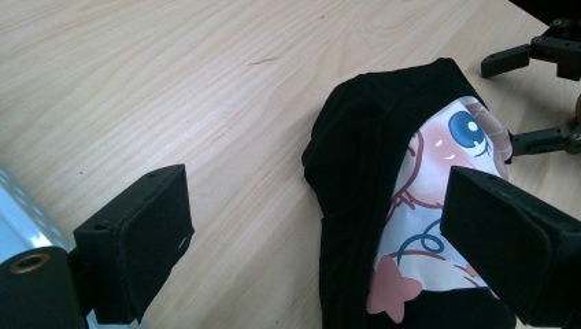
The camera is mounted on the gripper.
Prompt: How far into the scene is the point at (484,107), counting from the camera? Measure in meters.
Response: ~0.16 m

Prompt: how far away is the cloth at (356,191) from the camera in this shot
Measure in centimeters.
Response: ~16 cm

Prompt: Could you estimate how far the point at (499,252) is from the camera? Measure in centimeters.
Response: ~7 cm

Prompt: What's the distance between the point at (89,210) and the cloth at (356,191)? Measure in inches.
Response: ~6 in

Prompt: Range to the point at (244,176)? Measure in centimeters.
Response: ~21 cm

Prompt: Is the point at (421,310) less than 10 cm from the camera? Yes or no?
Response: no

